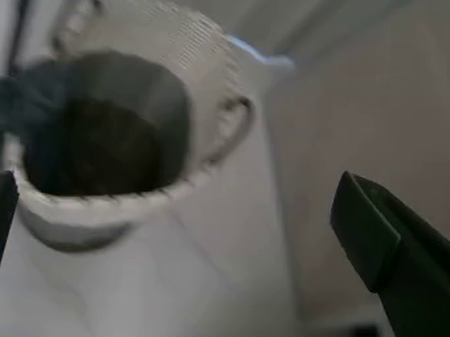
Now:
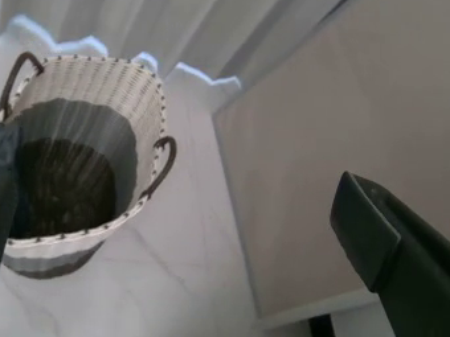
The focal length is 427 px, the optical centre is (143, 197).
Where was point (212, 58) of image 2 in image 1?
[267, 32]
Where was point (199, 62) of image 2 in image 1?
[251, 35]
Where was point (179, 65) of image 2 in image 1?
[231, 39]
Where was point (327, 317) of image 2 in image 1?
[373, 329]
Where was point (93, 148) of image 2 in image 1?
[138, 115]
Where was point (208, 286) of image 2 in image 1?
[247, 280]
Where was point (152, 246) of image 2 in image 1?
[191, 230]
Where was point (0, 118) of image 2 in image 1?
[51, 54]
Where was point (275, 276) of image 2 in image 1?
[324, 277]
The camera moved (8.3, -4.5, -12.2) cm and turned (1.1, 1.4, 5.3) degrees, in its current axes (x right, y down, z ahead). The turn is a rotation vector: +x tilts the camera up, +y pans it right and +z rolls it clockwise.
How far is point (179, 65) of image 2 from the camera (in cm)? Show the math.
Same point in image 1: (231, 39)
Lens distortion: small
With the camera's turn undone = (231, 39) rotated by (-1.1, -1.4, -5.3) degrees = (205, 42)
Disparity in x = 205 − 179 = 26 px
Pixels from centre = 205 − 143 = 62 px
Depth = (focal length × move right − pixels from centre × move ahead) / disparity = (427 × 8.3 − 62 × (-12.2)) / 26 = (3544.1 − (-756.4)) / 26 = 4300.5 / 26 = 165.4 cm
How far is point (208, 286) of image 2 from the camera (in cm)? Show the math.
Same point in image 1: (247, 280)
Lens distortion: small
With the camera's turn undone = (247, 280) rotated by (-1.1, -1.4, -5.3) degrees = (244, 279)
Disparity in x = 244 − 208 = 36 px
Pixels from centre = 244 − 143 = 101 px
Depth = (focal length × move right − pixels from centre × move ahead) / disparity = (427 × 8.3 − 101 × (-12.2)) / 36 = (3544.1 − (-1232.2)) / 36 = 4776.3 / 36 = 132.7 cm
